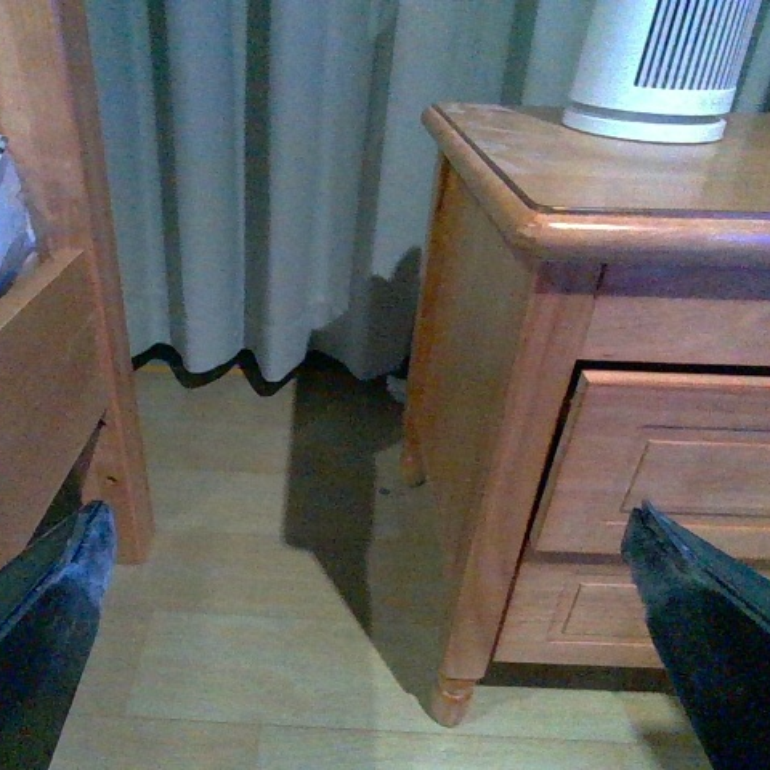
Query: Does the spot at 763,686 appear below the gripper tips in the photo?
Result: Yes.
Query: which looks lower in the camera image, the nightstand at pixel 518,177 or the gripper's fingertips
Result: The gripper's fingertips are lower in the camera image.
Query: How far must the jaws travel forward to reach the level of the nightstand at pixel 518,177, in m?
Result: Roughly 0.327 meters.
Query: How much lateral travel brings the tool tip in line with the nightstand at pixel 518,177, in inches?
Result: About 4.7 inches right, I think.
